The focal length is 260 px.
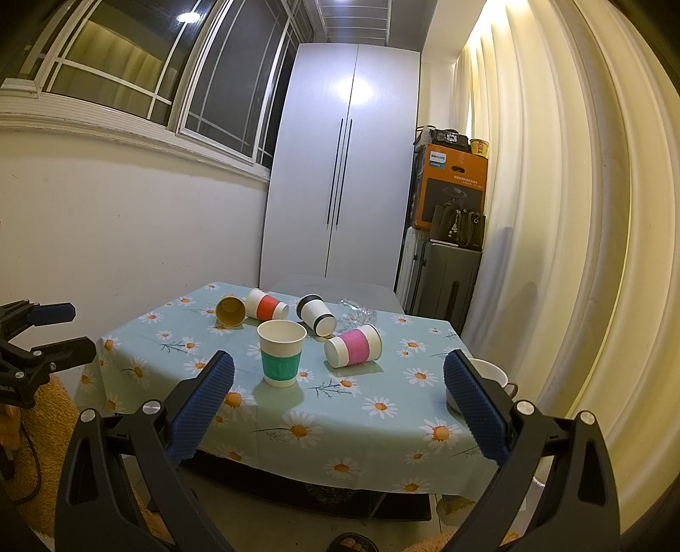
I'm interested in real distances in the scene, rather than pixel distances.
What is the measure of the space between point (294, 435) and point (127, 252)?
83.2cm

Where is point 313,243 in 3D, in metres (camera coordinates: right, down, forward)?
(-0.162, -0.274, 1.845)

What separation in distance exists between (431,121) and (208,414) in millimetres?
2209

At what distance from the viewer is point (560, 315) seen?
2.171 ft

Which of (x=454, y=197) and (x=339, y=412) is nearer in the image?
(x=339, y=412)

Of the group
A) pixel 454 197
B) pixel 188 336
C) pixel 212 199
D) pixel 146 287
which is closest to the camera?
pixel 188 336

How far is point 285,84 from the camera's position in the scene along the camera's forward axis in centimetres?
160.1

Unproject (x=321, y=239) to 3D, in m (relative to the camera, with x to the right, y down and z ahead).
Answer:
(-0.110, -0.305, 1.831)

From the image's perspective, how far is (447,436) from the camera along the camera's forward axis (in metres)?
0.30

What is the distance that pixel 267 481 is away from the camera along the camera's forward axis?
493 millimetres

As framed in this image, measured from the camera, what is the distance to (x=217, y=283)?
0.83 m

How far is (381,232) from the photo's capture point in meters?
1.77

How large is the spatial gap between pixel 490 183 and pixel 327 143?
112.4cm

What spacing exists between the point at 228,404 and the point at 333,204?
161.2cm

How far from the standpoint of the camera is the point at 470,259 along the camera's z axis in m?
1.25

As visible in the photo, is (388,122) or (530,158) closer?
(530,158)

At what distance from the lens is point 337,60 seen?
1.49m
